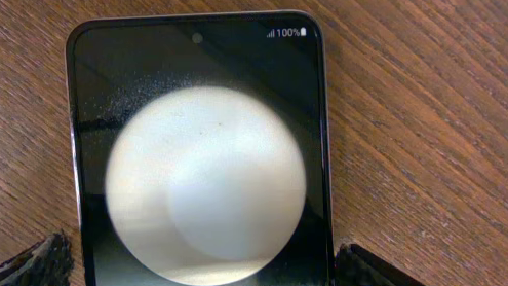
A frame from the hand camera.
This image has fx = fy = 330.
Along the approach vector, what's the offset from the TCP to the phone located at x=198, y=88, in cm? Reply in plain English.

The approach-axis offset between the TCP and the phone is 2.0 centimetres.

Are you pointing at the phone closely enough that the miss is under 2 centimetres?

nope

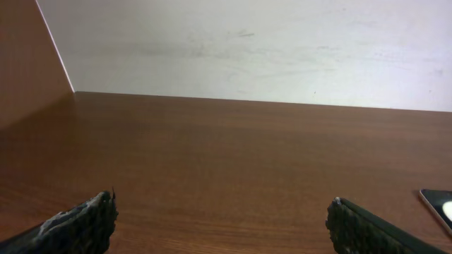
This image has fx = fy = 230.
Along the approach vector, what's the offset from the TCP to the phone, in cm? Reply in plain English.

The approach-axis offset between the TCP and the phone is 17.3 centimetres.

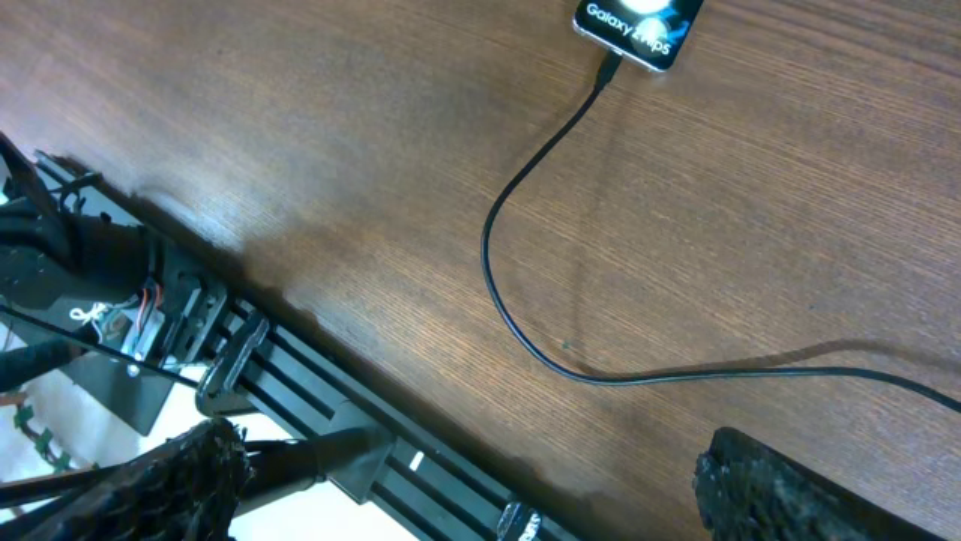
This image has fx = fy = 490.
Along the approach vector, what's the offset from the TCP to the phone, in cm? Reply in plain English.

The approach-axis offset between the TCP and the phone is 28.9 centimetres.

